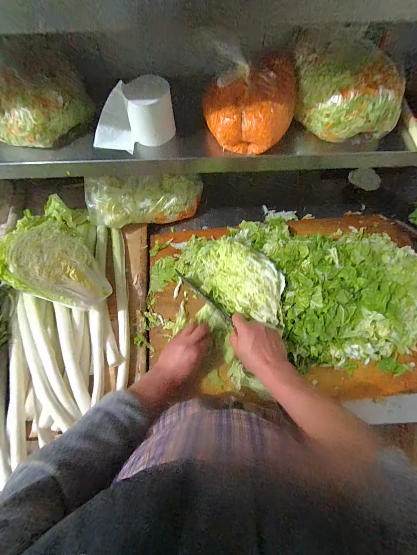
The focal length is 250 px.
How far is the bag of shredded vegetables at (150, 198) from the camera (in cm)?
67.9
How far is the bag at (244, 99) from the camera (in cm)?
49.8
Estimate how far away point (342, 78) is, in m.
0.432
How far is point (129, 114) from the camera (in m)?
0.455
